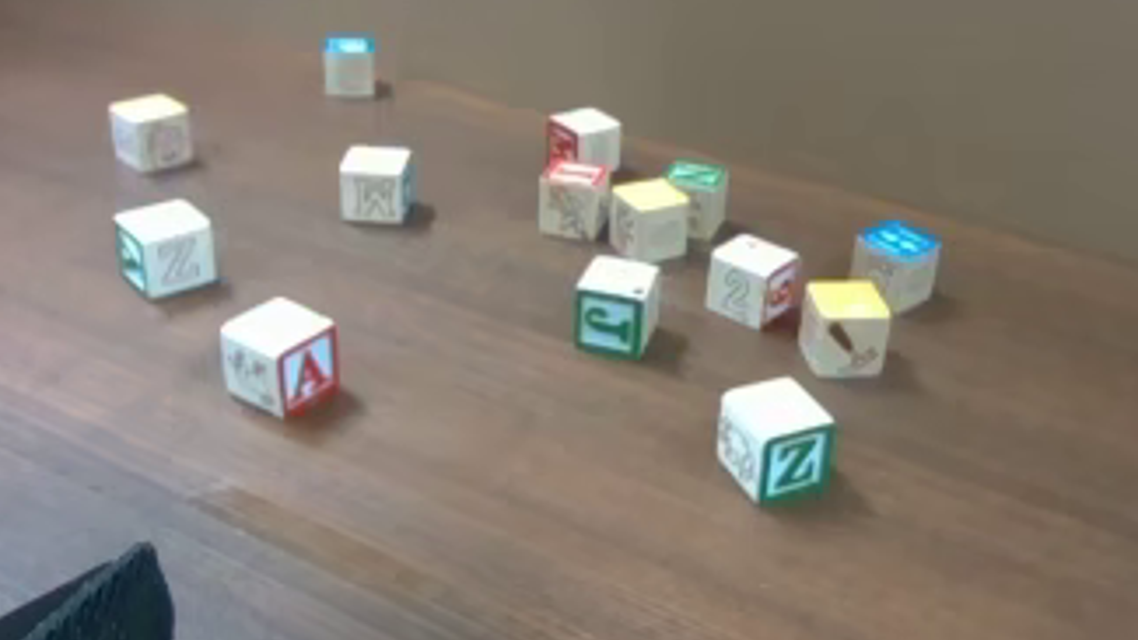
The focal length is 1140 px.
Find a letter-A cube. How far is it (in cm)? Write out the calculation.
Pixel: (278, 340)
Edges: (222, 358), (337, 358)
Span in the image = 337 - 222 = 115 px
Real span: about 4.1 cm
Depth = focal length * real span / span in the image = 1140 * 4.1 / 115 = 40.6 cm
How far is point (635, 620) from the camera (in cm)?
34.4
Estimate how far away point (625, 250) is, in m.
0.561
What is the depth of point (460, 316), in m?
0.498
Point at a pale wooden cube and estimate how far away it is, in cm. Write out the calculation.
Pixel: (166, 257)
Edges: (122, 258), (211, 239)
Span in the image = sqrt((211 - 122)^2 + (258 - 239)^2) = 91 px
Real span: about 3.7 cm
Depth = focal length * real span / span in the image = 1140 * 3.7 / 91 = 46.4 cm
